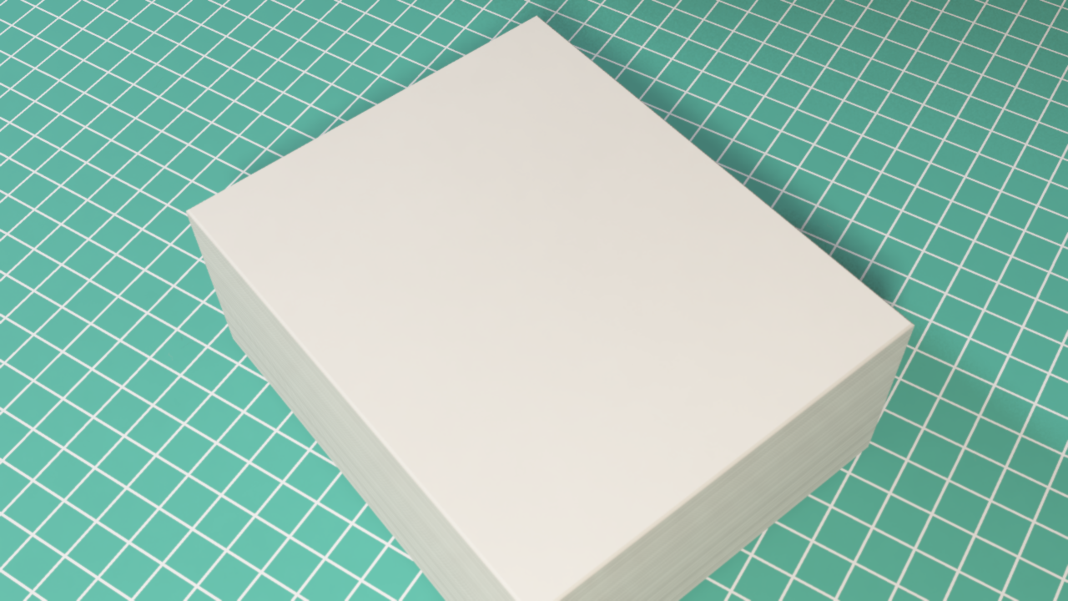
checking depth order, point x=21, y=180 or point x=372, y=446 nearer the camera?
Point x=372, y=446
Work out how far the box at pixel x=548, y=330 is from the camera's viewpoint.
Approximately 34.4 centimetres
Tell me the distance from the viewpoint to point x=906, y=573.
Approximately 37.2 centimetres
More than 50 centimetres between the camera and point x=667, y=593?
No
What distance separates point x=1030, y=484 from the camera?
Approximately 38.8 centimetres
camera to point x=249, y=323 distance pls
Approximately 38.7 centimetres
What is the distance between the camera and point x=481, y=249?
Approximately 36.1 centimetres
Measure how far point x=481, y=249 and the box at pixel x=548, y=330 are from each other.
Approximately 3.4 centimetres
